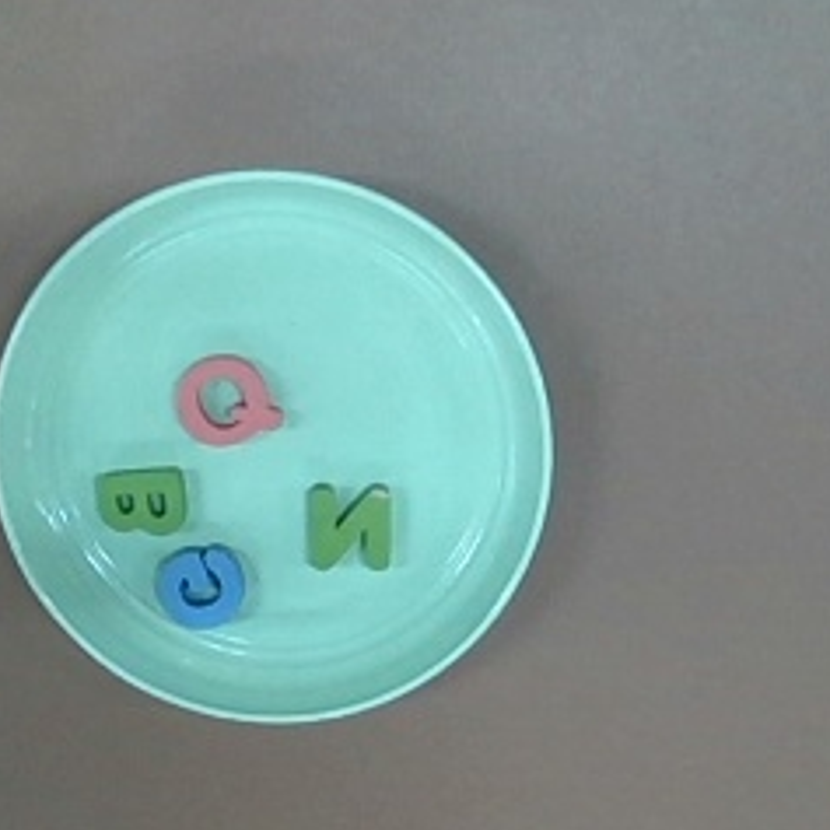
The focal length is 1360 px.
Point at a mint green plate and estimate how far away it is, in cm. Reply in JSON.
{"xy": [386, 348], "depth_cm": 48.3}
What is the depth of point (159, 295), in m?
0.479
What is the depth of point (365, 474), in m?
0.497
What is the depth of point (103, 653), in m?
0.501
